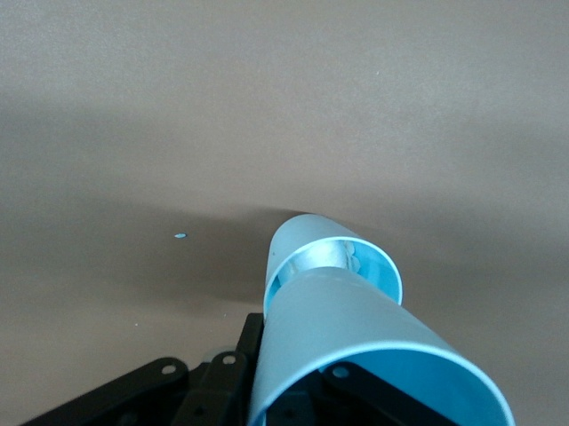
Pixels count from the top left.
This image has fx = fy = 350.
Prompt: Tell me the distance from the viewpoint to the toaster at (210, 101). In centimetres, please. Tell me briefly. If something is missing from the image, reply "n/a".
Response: n/a

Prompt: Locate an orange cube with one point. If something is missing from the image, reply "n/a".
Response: n/a

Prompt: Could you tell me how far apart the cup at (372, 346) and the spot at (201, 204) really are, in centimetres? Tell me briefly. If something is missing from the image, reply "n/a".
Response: From the cup at (372, 346) to the spot at (201, 204) it is 17.4 cm.

